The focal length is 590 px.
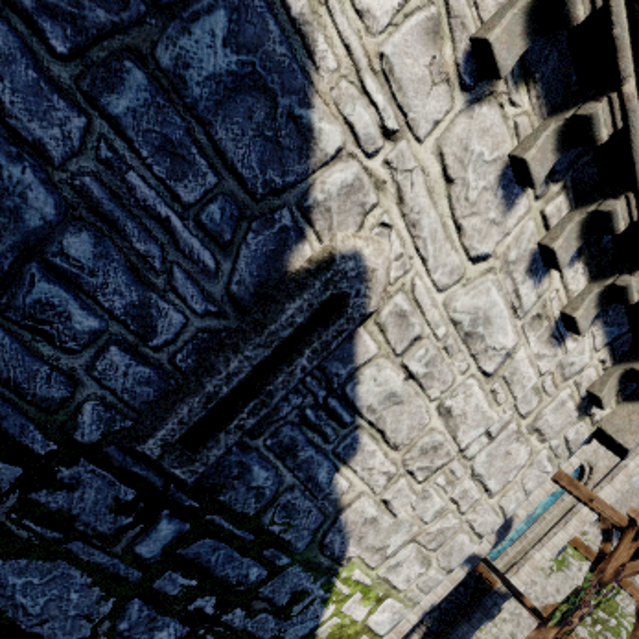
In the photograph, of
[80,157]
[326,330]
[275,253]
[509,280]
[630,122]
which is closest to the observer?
[80,157]

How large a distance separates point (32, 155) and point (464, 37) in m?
3.05

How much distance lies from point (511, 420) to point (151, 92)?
506 cm

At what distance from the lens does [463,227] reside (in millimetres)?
5245

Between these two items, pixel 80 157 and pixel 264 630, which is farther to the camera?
pixel 264 630

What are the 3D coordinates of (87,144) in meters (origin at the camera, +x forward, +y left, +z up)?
(3.63, 1.33, 0.97)

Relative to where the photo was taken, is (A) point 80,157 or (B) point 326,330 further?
(B) point 326,330

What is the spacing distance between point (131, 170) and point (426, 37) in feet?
7.34

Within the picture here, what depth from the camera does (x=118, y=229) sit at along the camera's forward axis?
3871 mm

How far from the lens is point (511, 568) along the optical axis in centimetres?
1649

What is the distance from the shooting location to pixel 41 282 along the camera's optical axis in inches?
148

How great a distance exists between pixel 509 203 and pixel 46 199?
12.2ft

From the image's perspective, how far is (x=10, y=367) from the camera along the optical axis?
383cm

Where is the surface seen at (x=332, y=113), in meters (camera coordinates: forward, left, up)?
(4.29, -0.10, 1.36)

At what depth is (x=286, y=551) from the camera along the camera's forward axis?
5.74 meters

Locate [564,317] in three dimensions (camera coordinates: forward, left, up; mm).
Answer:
(6350, -2637, -25)

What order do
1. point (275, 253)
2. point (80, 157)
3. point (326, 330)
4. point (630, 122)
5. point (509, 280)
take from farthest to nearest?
point (509, 280), point (630, 122), point (326, 330), point (275, 253), point (80, 157)

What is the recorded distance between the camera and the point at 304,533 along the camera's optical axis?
227 inches

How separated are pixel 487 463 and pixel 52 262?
520 cm

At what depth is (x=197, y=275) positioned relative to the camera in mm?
4234

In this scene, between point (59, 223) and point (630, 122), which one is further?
point (630, 122)

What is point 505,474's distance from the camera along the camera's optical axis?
7120 mm

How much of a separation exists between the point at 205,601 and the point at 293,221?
12.2 feet
